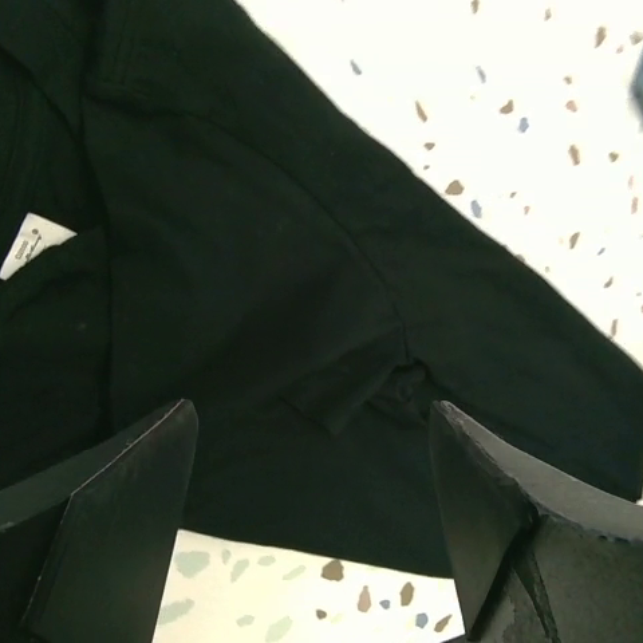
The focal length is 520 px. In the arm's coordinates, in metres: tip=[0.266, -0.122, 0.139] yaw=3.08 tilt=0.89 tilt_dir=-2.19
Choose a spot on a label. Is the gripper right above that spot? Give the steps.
Label: pixel (40, 233)
Spot straight below the gripper: (177, 350)
Error right in the image ≈ -0.054 m
Error up in the image ≈ 0.053 m
Image right, in the arm's axes = (cos(yaw), sin(yaw)) = (cos(3.08), sin(3.08)) = (-0.998, 0.062)
Image up, in the arm's axes = (-sin(yaw), cos(yaw)) = (-0.062, -0.998)
Move = error right × image right + error up × image up = -0.054 × (-0.998, 0.062) + 0.053 × (-0.062, -0.998) = (0.051, -0.056) m
Goal = tip + move = (0.266, -0.122) + (0.051, -0.056) = (0.317, -0.178) m
Length of the move = √(0.051² + (-0.056)²) = 0.076 m
Lined up (within 0.02 m)? 0.076 ≥ 0.02, so no
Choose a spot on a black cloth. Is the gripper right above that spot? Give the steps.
Black cloth: pixel (260, 268)
Spot straight below the gripper: (177, 350)
Error right in the image ≈ 0.045 m
Error up in the image ≈ 0.039 m
Image right, in the arm's axes = (cos(yaw), sin(yaw)) = (cos(3.08), sin(3.08)) = (-0.998, 0.062)
Image up, in the arm's axes = (-sin(yaw), cos(yaw)) = (-0.062, -0.998)
Move = error right × image right + error up × image up = 0.045 × (-0.998, 0.062) + 0.039 × (-0.062, -0.998) = (-0.047, -0.036) m
Goal = tip + move = (0.266, -0.122) + (-0.047, -0.036) = (0.219, -0.158) m
Length of the move = √((-0.047)² + (-0.036)²) = 0.059 m
Lined up (within 0.02 m)? 0.059 ≥ 0.02, so no
